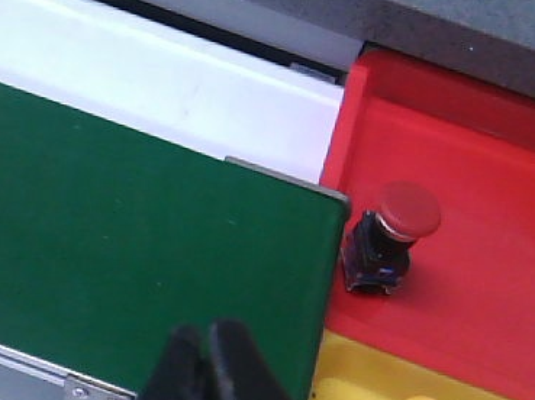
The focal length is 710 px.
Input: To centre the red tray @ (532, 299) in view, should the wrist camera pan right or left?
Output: Right
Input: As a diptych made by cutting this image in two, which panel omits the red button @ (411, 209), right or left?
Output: Left
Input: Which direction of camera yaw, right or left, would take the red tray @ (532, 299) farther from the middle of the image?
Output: Left
